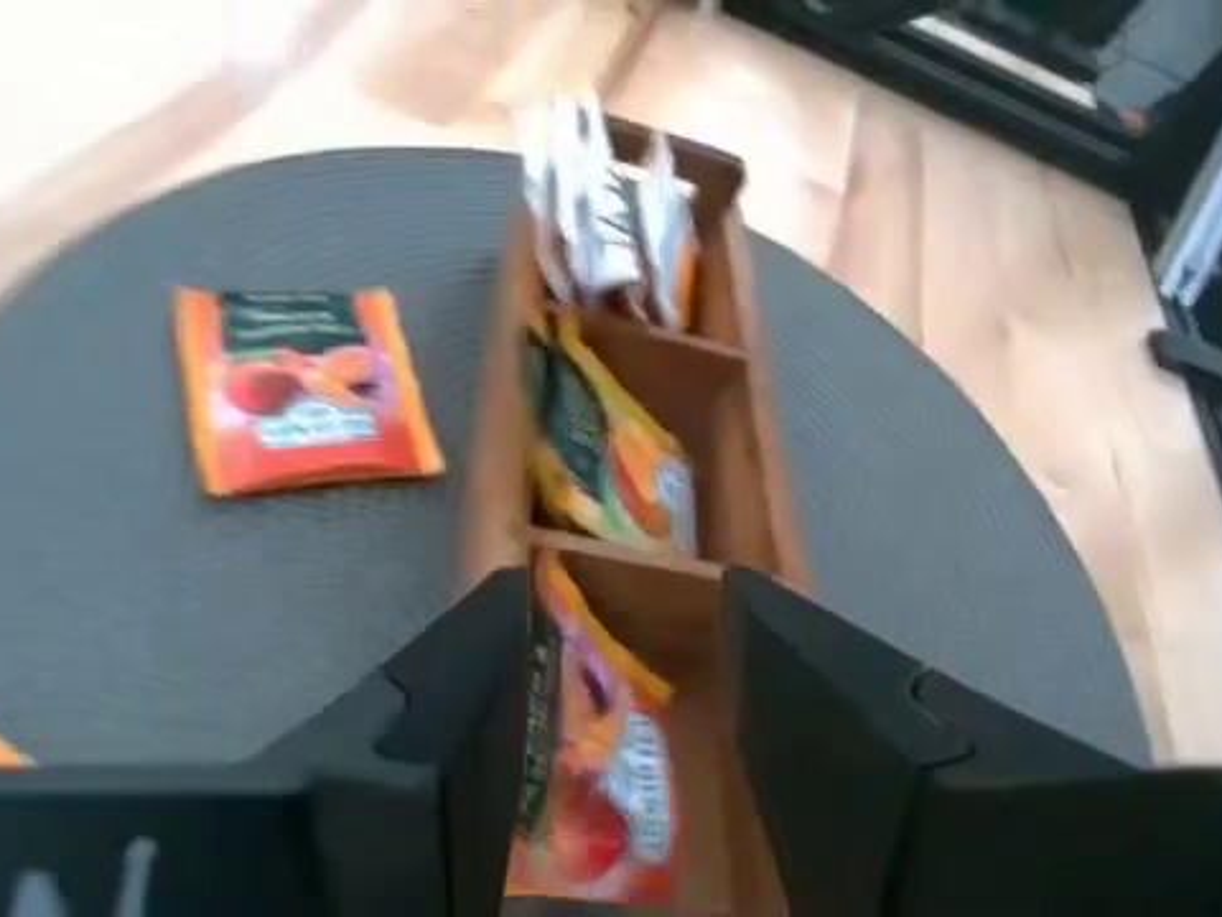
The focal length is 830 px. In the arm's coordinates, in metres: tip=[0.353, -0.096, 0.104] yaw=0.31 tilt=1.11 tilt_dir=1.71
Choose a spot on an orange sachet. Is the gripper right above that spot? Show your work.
Orange sachet: at (591, 765)
Spot straight below the gripper: (448, 849)
Gap right in the image ≈ 0.021 m
Gap up in the image ≈ 0.009 m
Image right, in the arm's axes = (cos(yaw), sin(yaw)) = (cos(0.31), sin(0.31)) = (0.952, 0.305)
Image up, in the arm's axes = (-sin(yaw), cos(yaw)) = (-0.305, 0.952)
Move = gap right × image right + gap up × image up = 0.021 × (0.952, 0.305) + 0.009 × (-0.305, 0.952) = (0.017, 0.015) m
Goal = tip + move = (0.353, -0.096) + (0.017, 0.015) = (0.370, -0.081) m
Distance to move = √(0.017² + 0.015²) = 0.023 m
Lined up (within 0.02 m)? 0.023 ≥ 0.02, so no
